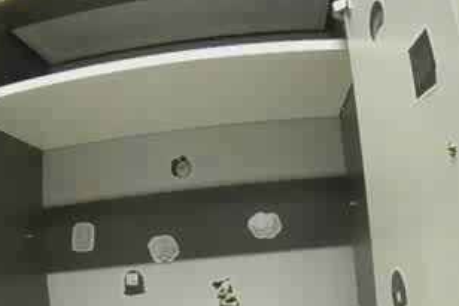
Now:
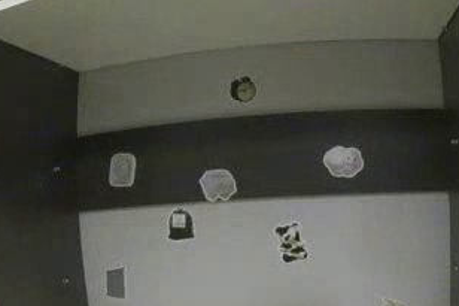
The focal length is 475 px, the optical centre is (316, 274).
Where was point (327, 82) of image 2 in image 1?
[248, 159]
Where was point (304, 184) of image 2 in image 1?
[234, 245]
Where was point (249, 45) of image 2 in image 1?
[184, 128]
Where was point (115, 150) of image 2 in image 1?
[76, 219]
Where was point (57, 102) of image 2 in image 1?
[28, 177]
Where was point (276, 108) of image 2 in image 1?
[209, 182]
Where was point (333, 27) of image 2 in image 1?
[251, 113]
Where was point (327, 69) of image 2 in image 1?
[248, 147]
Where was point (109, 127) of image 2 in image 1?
[72, 200]
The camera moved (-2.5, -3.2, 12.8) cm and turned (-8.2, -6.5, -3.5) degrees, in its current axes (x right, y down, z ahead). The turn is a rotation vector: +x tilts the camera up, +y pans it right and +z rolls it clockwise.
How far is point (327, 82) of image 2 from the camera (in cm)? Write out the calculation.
In image 1: (248, 159)
Lens distortion: too large to triangulate
Depth by eye ~ 57.6 cm
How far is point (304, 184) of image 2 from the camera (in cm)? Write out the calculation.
In image 1: (234, 245)
Lens distortion: too large to triangulate
Depth by eye ~ 59.9 cm
